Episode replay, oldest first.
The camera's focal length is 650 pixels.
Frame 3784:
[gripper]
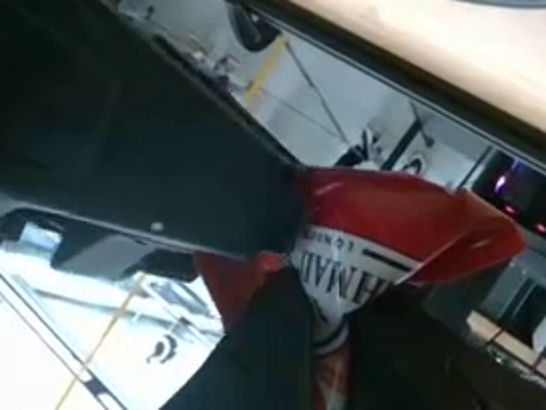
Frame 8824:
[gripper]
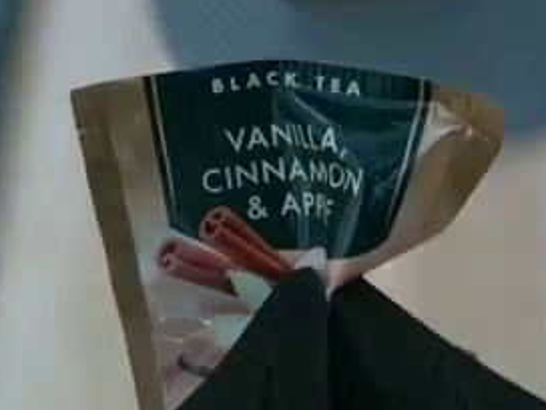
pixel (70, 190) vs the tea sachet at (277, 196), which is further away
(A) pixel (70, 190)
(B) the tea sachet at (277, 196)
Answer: (A)
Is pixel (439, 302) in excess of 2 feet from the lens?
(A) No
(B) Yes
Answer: (A)
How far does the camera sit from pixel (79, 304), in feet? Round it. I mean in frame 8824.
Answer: 1 foot
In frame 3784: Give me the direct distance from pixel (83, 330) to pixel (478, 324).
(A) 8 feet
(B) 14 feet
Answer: (A)
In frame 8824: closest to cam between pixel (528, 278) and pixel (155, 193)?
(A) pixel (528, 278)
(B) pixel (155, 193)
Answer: (B)
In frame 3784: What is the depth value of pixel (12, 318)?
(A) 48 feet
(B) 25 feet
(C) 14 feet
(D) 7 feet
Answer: (C)
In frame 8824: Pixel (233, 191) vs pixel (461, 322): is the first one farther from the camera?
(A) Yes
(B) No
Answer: (B)
